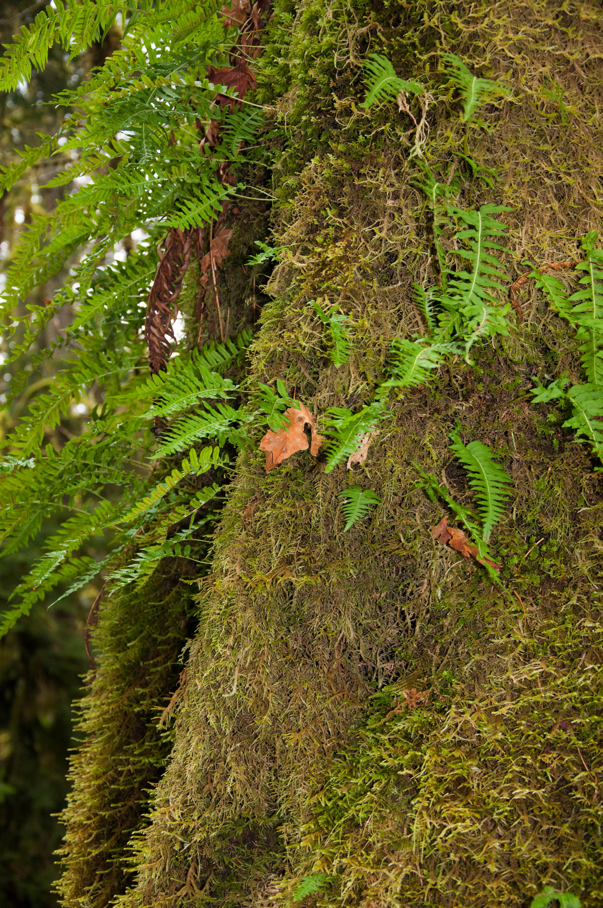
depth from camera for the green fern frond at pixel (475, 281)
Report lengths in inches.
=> 27.6 inches
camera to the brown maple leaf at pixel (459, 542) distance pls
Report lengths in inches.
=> 28.8 inches
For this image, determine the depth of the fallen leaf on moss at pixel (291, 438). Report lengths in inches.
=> 28.9 inches
